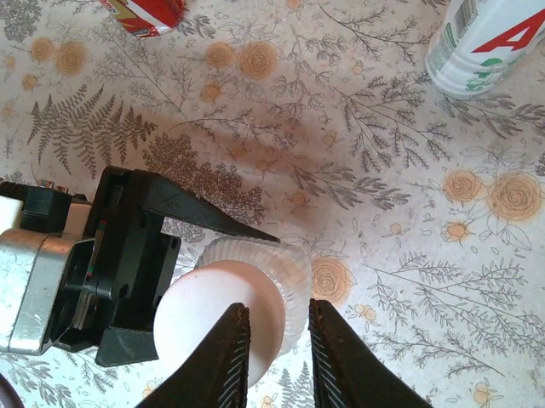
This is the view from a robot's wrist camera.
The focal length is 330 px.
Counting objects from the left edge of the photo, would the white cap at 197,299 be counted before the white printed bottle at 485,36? Yes
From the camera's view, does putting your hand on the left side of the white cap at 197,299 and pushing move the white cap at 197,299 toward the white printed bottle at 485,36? Yes
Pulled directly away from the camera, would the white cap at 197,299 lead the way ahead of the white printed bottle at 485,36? No
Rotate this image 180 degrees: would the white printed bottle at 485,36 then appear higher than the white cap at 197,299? No
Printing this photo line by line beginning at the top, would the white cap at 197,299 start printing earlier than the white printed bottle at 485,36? No
